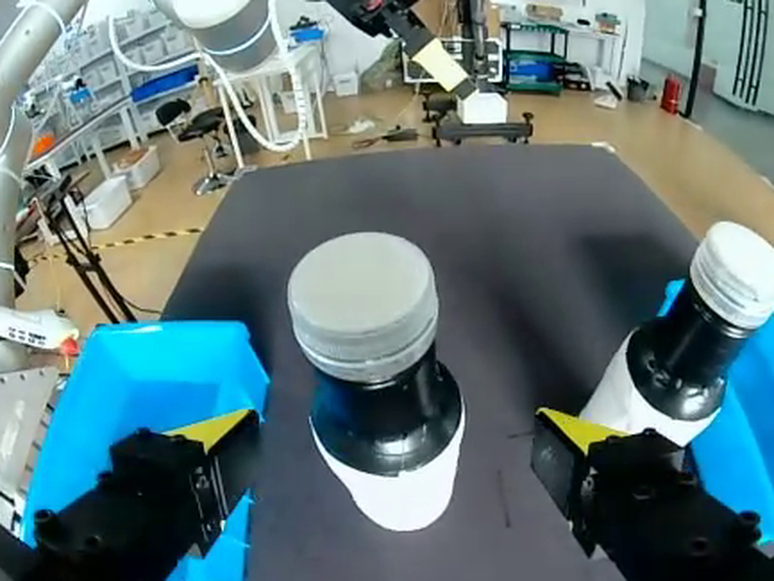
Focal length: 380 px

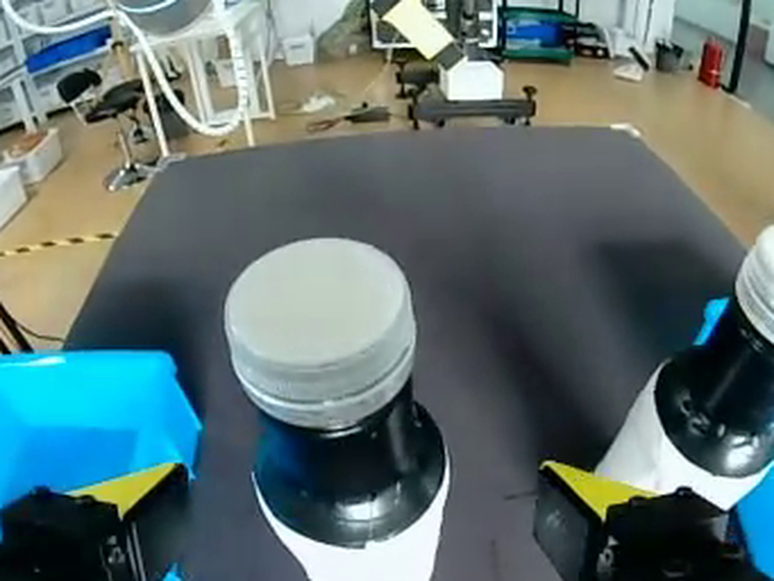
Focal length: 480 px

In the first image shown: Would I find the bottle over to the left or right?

Right

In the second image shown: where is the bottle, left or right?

Right

